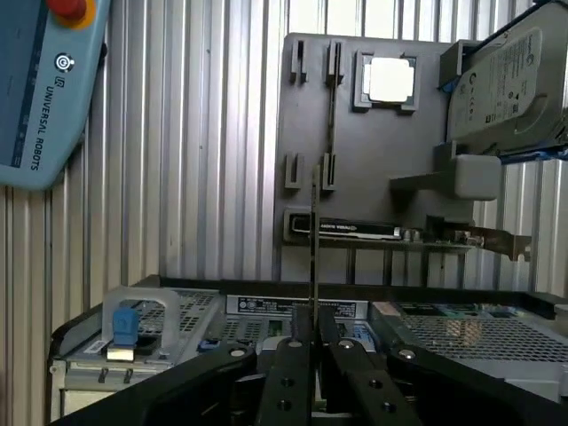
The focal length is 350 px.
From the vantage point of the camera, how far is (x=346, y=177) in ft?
1.169

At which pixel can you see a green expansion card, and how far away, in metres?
[391,232], 0.287 metres

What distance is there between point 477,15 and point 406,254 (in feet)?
0.863

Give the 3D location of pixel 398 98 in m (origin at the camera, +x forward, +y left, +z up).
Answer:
(0.342, -0.113, 0.117)

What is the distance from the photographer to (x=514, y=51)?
0.259m

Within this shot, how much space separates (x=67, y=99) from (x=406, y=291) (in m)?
0.376

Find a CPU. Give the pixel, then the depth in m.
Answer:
(391,77), 0.341 m

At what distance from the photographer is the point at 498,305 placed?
0.348 m

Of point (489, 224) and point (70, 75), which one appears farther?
point (489, 224)

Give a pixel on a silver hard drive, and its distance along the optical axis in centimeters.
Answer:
(506, 75), 26.7 centimeters

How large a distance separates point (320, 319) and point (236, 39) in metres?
0.324

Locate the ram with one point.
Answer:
(314, 239)

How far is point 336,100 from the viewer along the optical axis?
354 mm

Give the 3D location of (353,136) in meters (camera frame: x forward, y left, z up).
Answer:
(0.355, -0.072, 0.082)

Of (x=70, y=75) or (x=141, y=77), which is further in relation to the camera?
(x=141, y=77)

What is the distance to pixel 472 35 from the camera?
36.4cm

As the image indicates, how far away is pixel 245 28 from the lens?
36.0cm

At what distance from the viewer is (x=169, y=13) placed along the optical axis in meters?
0.358

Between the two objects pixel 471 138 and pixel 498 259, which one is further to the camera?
pixel 498 259

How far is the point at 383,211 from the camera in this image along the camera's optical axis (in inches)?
14.12

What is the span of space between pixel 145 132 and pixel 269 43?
0.158m
